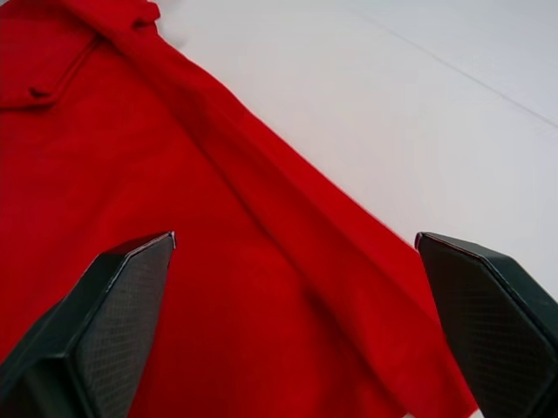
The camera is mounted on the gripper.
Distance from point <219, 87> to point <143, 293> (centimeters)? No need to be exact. 18 cm
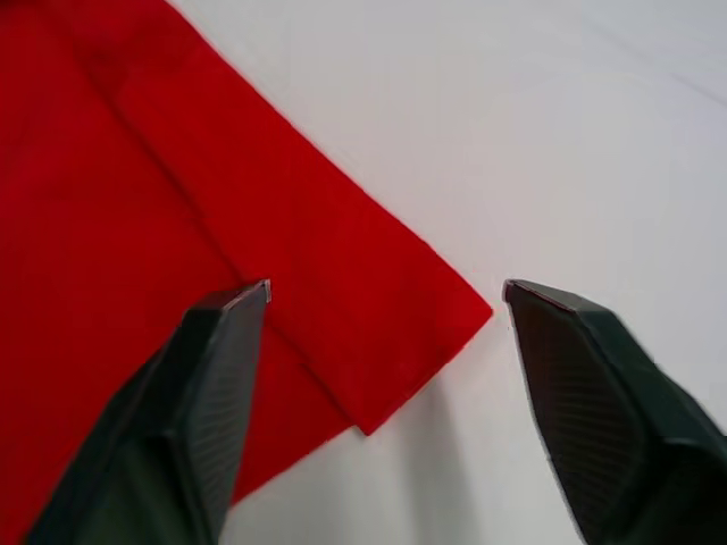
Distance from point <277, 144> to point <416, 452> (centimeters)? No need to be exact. 12 cm
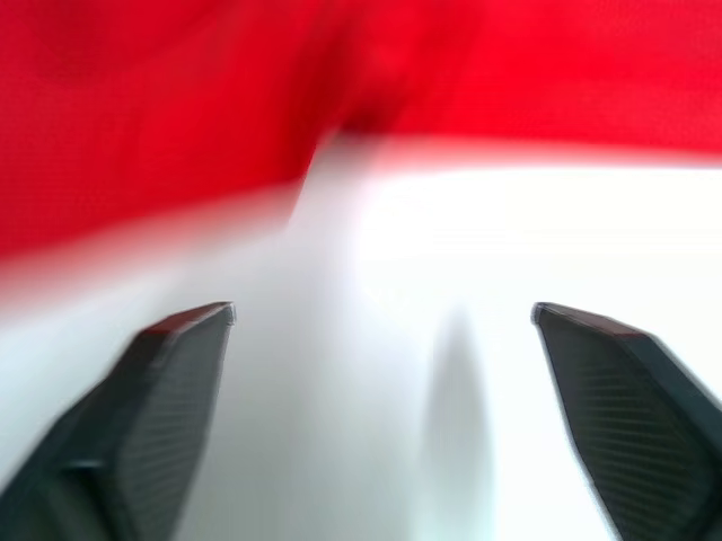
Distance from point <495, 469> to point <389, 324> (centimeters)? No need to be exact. 5 cm
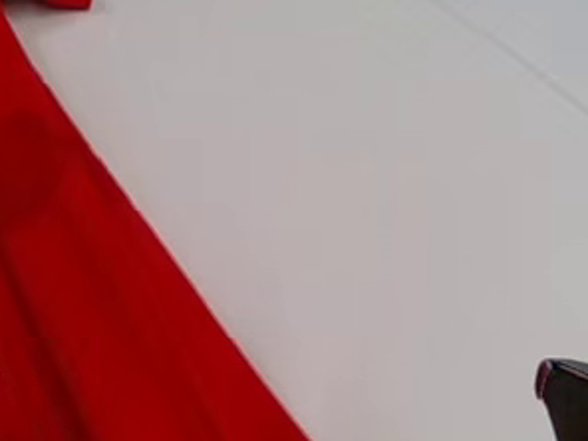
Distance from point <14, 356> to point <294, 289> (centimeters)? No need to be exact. 8 cm
